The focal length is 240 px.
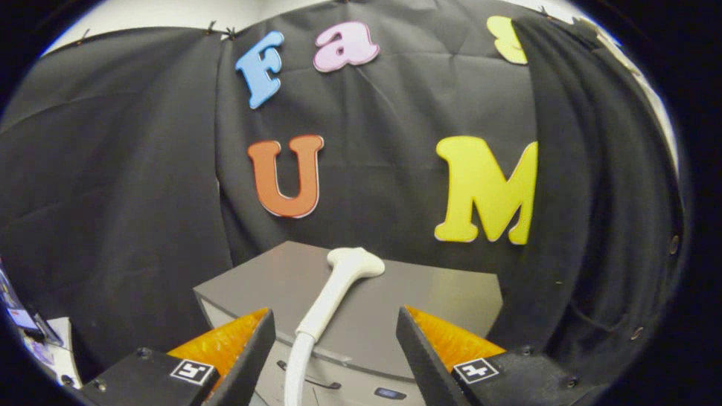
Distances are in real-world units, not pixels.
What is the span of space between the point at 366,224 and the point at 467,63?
641 mm

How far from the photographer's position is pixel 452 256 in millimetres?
634

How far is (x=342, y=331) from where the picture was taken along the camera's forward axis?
26.3cm

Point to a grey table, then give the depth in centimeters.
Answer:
(445, 299), 35.3 centimeters

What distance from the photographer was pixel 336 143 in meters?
0.696

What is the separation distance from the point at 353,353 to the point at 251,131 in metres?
0.845

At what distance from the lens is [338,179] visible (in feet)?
2.361

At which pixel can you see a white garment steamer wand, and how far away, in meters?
[336, 292], 0.319 meters

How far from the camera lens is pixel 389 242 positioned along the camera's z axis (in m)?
0.705

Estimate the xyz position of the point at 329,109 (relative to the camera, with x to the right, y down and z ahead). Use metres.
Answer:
(-0.090, -0.329, 0.677)

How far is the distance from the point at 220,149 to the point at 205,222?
1.075 feet

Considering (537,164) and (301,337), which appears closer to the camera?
(301,337)

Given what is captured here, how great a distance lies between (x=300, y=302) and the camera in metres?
0.323

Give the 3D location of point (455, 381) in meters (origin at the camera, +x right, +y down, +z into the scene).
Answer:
(0.040, 0.078, 0.061)

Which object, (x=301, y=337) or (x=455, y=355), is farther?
(x=301, y=337)

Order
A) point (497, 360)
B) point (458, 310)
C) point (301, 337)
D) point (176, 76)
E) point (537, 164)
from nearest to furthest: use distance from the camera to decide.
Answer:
point (497, 360) → point (301, 337) → point (458, 310) → point (537, 164) → point (176, 76)

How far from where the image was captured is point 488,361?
6.7 cm

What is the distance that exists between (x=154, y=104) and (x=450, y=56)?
0.965 metres

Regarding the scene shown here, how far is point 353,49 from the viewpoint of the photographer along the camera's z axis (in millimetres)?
599

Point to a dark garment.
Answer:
(601, 192)
